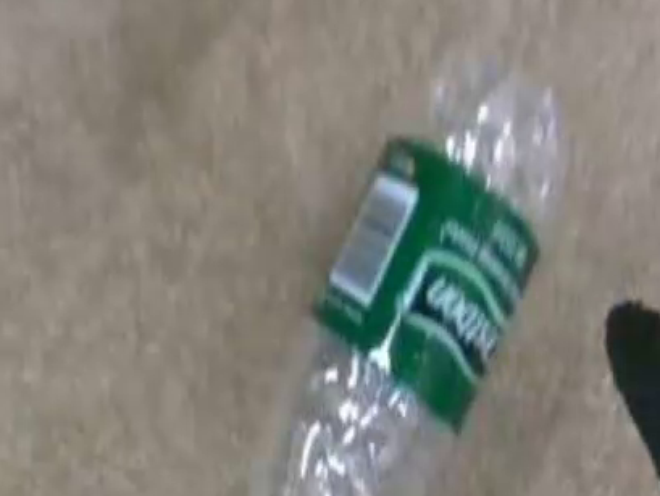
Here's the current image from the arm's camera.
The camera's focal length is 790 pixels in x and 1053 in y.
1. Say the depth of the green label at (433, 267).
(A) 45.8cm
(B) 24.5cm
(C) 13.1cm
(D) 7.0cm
B
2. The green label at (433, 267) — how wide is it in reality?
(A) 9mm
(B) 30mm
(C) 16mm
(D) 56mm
D
